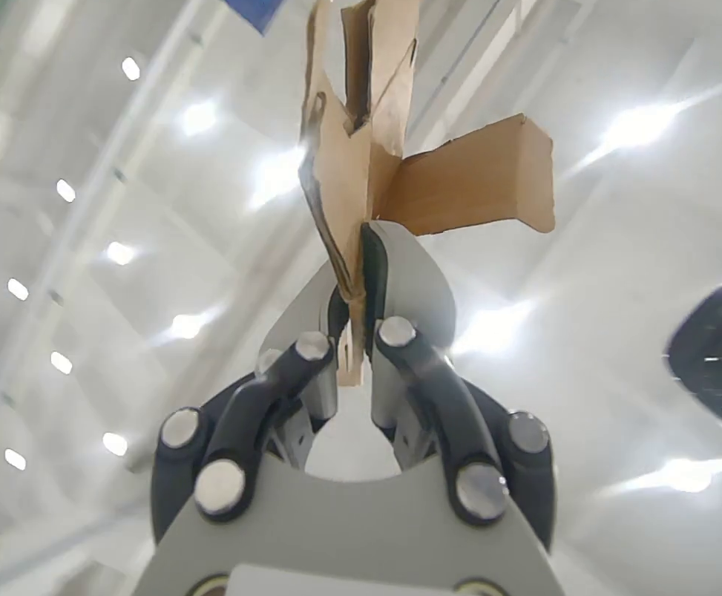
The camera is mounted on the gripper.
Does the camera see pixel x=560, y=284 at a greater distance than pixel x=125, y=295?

no

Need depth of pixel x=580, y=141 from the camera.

roughly 3.56 meters

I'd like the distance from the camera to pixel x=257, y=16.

roughly 2.75 meters

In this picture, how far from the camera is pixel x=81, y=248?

roughly 4.09 meters

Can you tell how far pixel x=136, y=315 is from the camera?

roughly 4.41 meters

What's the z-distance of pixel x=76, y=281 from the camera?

roughly 4.33 meters

